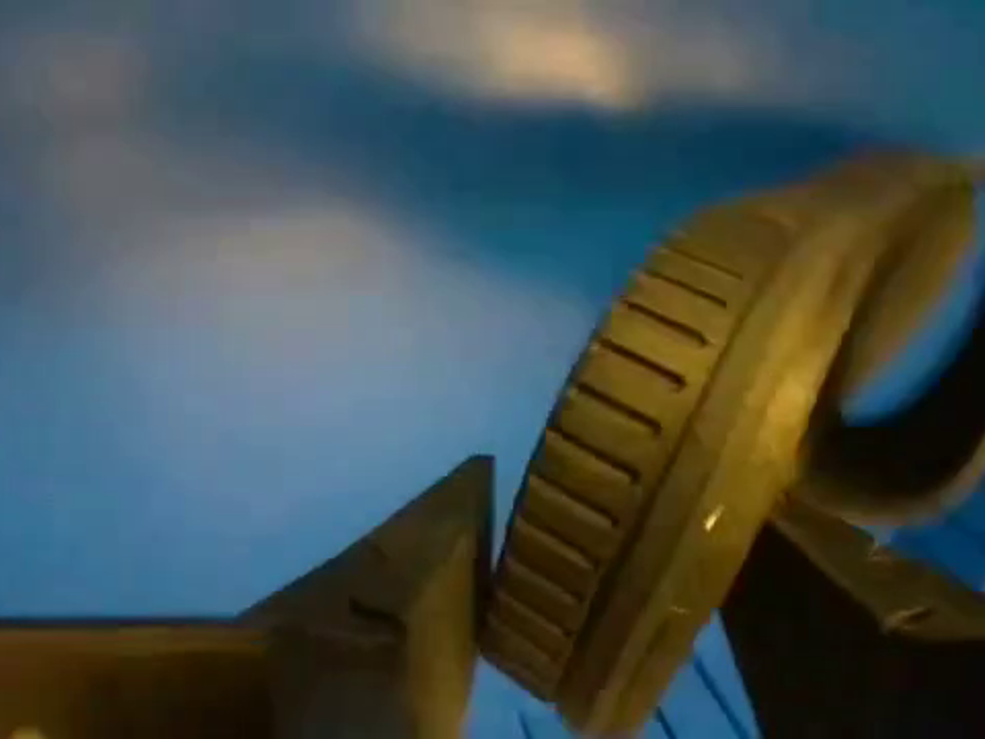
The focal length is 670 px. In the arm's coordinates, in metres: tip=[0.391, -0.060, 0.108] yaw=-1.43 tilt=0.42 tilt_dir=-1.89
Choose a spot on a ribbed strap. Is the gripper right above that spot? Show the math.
Ribbed strap: at (680, 473)
Where the gripper would land: (442, 259)
Offset right in the picture ≈ -0.005 m, after correcting for the viewing angle (in raw pixels, the point is right of the landing spot)
Offset up in the picture ≈ 0.026 m, after correcting for the viewing angle (in raw pixels, the point is below the landing spot)
Picture right, in the arm's axes = (cos(yaw), sin(yaw)) = (cos(-1.43), sin(-1.43)) = (0.140, -0.990)
Picture up, in the arm's axes = (-sin(yaw), cos(yaw)) = (0.990, 0.140)
Move = offset right × picture right + offset up × picture up = -0.005 × (0.140, -0.990) + 0.026 × (0.990, 0.140) = (0.025, 0.009) m
New position = tip + move = (0.391, -0.060) + (0.025, 0.009) = (0.416, -0.051) m
Length of the move = √(0.025² + 0.009²) = 0.027 m
Lined up (within 0.02 m)? 0.027 ≥ 0.02, so no
